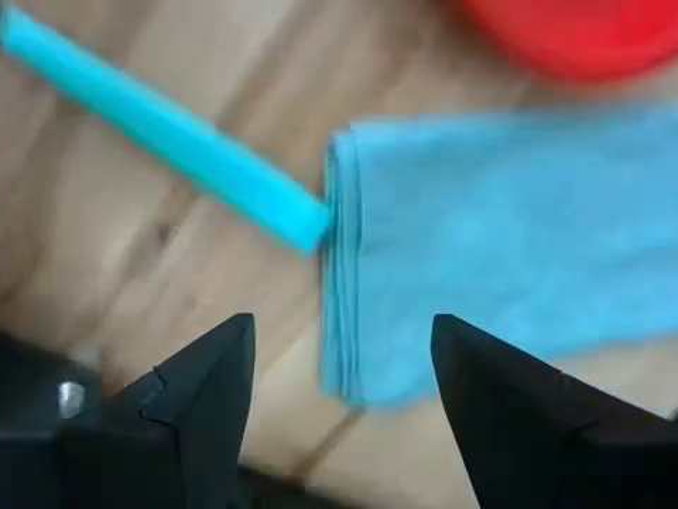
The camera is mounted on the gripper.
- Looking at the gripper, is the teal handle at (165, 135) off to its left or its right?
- Left
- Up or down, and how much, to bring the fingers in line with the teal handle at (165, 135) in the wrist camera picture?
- Up: 4.3 cm
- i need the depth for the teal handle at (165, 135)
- Approximately 14.5 cm
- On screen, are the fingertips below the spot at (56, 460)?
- No
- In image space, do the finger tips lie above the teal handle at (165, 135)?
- No
